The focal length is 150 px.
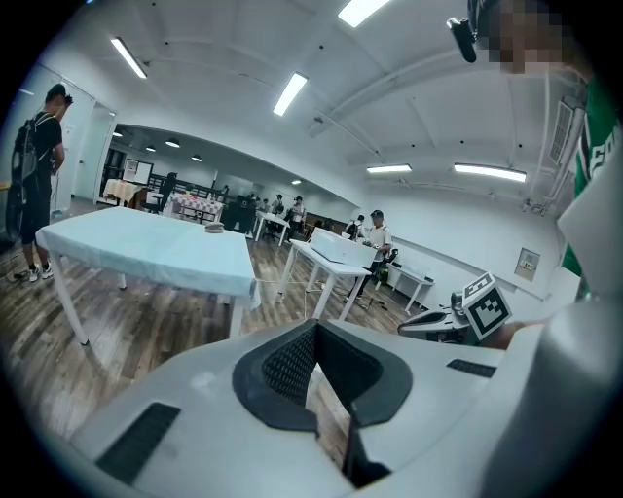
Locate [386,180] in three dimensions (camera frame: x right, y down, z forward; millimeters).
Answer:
(2344, -2257, 4250)

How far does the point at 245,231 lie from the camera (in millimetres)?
2770

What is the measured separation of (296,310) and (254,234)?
330.4cm

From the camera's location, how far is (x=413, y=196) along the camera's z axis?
3644mm

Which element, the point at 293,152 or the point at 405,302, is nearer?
the point at 405,302

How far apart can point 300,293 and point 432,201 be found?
13.065 feet

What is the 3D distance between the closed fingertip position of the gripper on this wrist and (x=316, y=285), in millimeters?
2520

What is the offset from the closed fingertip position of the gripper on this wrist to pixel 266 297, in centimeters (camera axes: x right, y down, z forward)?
(-61.1, 54.0, 161.8)

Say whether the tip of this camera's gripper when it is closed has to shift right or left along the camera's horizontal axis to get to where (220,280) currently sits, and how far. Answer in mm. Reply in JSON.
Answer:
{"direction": "left", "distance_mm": 405}

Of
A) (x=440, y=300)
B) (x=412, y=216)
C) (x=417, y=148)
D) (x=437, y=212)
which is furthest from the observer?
(x=412, y=216)

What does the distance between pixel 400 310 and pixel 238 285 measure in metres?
3.065

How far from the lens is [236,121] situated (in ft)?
8.299

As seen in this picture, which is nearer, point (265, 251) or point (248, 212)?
point (248, 212)

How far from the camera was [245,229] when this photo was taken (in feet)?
9.022

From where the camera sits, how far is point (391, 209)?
13.739 feet

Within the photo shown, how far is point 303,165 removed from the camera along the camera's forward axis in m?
3.742

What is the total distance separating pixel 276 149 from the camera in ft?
10.705

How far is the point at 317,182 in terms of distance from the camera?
4137mm

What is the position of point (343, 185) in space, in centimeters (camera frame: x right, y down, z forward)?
(92.9, -211.8, 455.7)

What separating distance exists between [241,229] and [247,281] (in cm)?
244.2

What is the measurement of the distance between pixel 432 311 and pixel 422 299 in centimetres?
390.7

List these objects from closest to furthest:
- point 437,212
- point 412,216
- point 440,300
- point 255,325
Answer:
1. point 255,325
2. point 440,300
3. point 437,212
4. point 412,216

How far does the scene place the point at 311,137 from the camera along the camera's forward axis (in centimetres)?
350.5

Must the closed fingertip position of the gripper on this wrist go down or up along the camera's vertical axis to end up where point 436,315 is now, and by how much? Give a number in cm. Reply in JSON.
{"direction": "down", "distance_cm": 7.7}

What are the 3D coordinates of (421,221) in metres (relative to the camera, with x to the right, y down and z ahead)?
(2.862, -0.758, 3.392)

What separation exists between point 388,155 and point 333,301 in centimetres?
367.9

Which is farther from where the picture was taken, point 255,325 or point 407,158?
point 407,158
